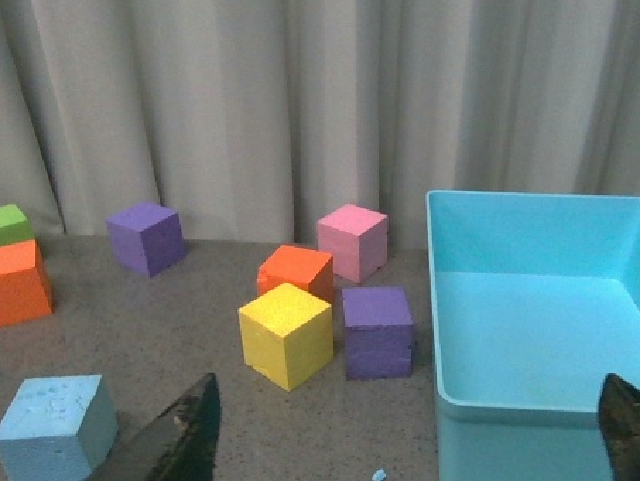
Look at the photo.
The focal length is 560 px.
Could you check which is nearer to the camera, point x=110, y=74 or point x=274, y=392? Tell me briefly.
Answer: point x=274, y=392
How far off is point x=62, y=454 from whoever took this picture? Use millimeters. Tell me briefly.
Answer: Around 389 mm.
what is distance of point x=307, y=474 to the camera
Use millimeters. Tell me briefly.
Answer: Depth: 411 mm.
In this picture, how far from the camera is point x=13, y=177? Use millimeters. Tell me briefly.
Answer: It's about 729 mm away.
Camera distance of point x=396, y=261? Use millimeters. Tell me briefly.
Answer: Maybe 693 mm.
